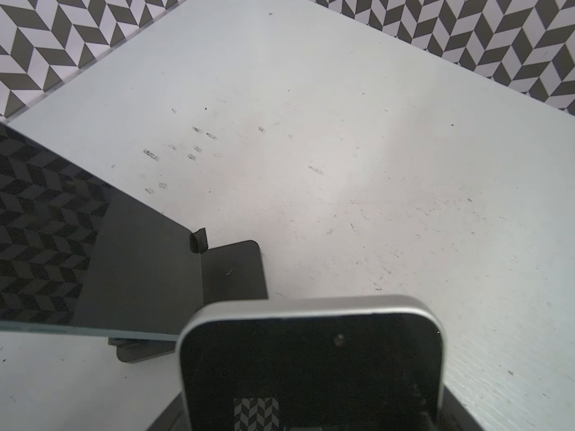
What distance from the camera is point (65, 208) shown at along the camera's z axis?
0.133m

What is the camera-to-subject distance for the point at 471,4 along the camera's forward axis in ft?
1.151

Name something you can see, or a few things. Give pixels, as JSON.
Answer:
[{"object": "phone", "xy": [310, 372]}]

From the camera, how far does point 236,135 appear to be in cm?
30.7

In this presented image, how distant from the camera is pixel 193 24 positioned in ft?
1.313

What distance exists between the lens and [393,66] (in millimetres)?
342

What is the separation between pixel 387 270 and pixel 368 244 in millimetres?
27

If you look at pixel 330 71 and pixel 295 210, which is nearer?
pixel 295 210

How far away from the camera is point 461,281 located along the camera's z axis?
0.719ft

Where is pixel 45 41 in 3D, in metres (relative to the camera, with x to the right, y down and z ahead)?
(-0.273, -0.183, 0.350)

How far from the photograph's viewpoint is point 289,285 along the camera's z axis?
0.746 feet

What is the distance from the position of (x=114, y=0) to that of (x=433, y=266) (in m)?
0.472

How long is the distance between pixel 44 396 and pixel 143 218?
15.0 cm

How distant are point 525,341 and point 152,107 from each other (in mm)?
412

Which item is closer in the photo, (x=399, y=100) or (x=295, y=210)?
(x=295, y=210)

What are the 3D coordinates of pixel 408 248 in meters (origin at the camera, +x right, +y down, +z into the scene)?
(0.106, 0.028, 0.235)

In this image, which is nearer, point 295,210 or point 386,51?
point 295,210

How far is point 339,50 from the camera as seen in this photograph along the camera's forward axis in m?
0.361
